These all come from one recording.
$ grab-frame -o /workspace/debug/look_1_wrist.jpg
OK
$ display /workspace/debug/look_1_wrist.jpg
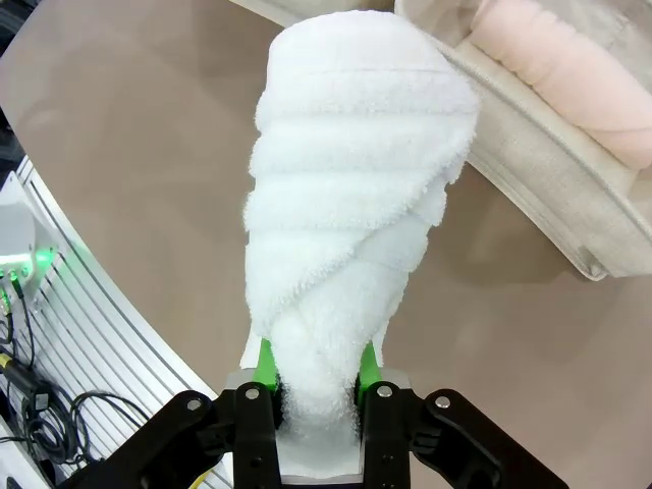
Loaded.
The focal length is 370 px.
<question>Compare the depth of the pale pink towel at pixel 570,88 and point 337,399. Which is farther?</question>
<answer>pale pink towel at pixel 570,88</answer>
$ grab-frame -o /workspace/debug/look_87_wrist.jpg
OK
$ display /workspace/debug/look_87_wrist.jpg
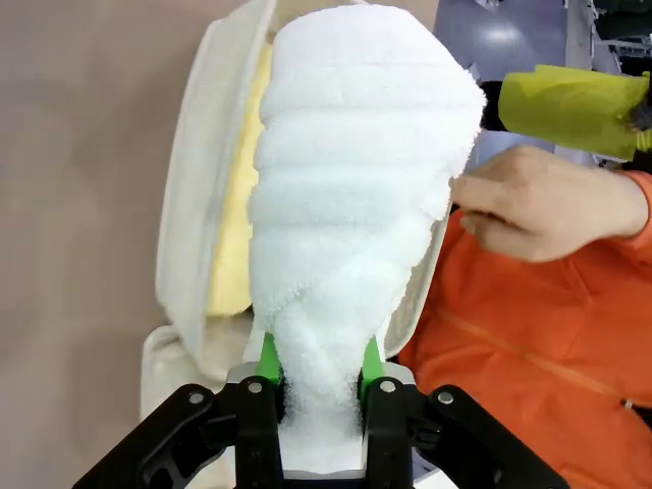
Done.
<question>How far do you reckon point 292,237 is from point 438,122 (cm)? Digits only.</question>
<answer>5.7</answer>
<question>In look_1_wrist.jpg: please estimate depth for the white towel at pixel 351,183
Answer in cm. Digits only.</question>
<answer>10.6</answer>
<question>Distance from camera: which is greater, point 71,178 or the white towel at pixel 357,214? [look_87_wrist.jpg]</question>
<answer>point 71,178</answer>
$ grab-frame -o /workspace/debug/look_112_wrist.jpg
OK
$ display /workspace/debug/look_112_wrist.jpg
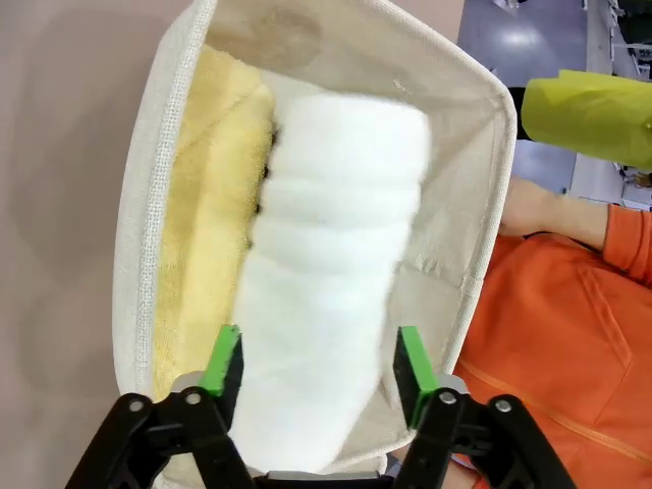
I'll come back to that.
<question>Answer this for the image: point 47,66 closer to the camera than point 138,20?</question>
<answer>yes</answer>
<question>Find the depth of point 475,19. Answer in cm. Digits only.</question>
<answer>144.2</answer>
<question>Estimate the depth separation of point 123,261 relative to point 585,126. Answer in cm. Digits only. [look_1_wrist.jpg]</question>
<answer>7.8</answer>
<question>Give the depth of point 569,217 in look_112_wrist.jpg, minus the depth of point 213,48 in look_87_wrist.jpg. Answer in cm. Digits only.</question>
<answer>18.9</answer>
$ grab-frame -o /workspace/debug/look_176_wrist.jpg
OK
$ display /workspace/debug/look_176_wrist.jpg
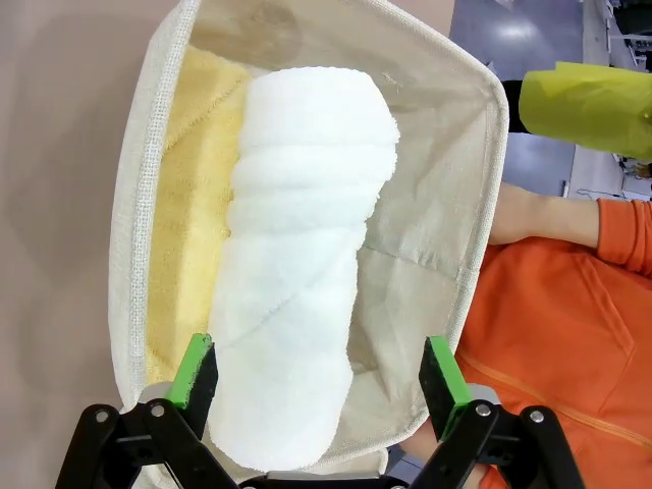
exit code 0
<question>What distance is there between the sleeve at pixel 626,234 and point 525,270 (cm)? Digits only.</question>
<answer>16.1</answer>
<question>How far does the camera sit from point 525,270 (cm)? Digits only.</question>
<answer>47.1</answer>
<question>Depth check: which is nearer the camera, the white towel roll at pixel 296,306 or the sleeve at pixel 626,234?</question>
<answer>white towel roll</answer>
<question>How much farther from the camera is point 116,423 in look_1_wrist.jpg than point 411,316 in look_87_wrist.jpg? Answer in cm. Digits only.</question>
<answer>15.1</answer>
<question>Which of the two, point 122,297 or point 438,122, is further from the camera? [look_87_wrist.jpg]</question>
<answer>point 122,297</answer>
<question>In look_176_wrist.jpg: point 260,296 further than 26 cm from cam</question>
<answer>no</answer>
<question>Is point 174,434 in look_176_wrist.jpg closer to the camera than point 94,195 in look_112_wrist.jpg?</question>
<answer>yes</answer>
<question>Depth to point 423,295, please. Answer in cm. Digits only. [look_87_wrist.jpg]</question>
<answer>35.6</answer>
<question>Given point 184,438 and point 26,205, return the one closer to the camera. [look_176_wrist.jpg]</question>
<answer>point 184,438</answer>
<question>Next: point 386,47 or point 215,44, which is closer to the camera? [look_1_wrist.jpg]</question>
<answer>point 386,47</answer>
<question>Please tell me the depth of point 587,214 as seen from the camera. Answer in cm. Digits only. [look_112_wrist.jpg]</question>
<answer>43.2</answer>
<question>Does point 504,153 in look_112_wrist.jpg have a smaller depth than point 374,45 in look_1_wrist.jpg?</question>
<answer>no</answer>
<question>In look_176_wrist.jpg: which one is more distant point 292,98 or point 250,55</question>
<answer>point 250,55</answer>
